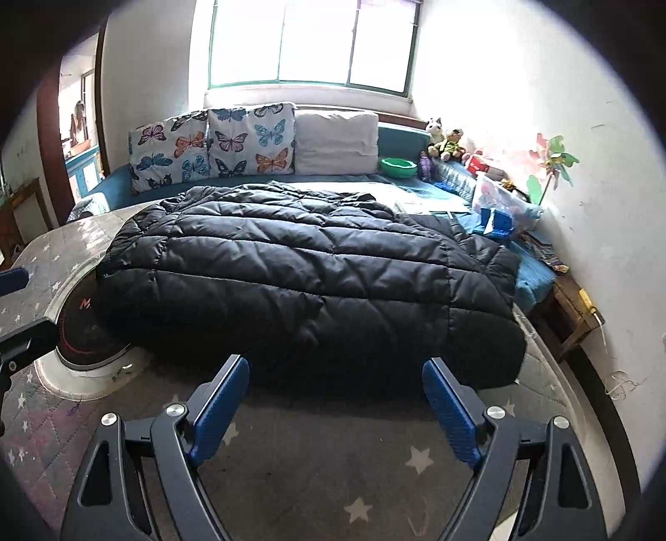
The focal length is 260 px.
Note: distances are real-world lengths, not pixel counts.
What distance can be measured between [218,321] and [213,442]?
0.119 meters

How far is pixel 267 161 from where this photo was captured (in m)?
1.652

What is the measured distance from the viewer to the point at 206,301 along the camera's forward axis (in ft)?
0.577

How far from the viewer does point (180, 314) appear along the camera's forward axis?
174 millimetres

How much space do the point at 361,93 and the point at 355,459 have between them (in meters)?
3.115

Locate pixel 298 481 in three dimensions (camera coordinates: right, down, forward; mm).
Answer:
(-28, 146, 148)

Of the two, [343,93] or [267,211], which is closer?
[267,211]

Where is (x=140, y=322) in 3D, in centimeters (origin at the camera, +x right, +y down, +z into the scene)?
(-17.6, 3.2, 17.7)

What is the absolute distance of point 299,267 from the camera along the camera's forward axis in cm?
19.5

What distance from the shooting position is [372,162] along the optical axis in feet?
6.071

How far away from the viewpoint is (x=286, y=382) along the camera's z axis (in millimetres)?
182

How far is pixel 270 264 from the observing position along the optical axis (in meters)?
0.196

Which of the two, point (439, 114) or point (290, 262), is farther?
point (439, 114)

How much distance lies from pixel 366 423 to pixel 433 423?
6.1 centimetres

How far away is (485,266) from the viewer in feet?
0.675

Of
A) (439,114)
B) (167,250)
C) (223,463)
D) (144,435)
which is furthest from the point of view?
(439,114)

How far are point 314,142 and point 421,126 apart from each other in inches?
48.20
